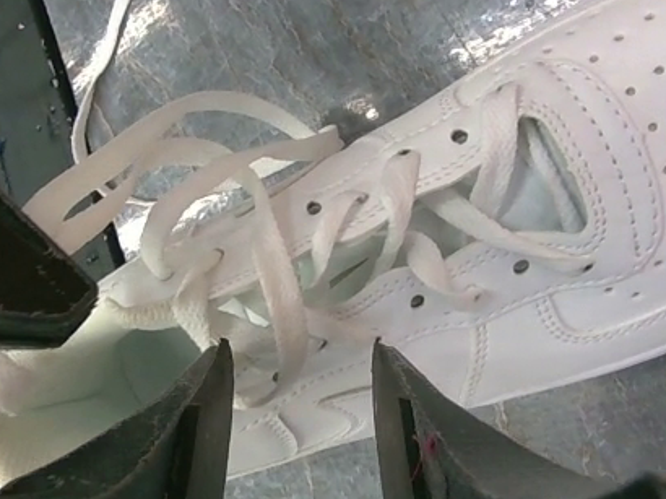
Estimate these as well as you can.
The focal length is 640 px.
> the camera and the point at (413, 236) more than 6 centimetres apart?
Yep.
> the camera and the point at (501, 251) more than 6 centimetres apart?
Yep.
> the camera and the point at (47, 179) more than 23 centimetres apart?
Yep.
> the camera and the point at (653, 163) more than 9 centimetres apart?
Yep.
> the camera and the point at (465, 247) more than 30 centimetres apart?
Nope.
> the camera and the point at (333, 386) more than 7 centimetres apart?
Yep.
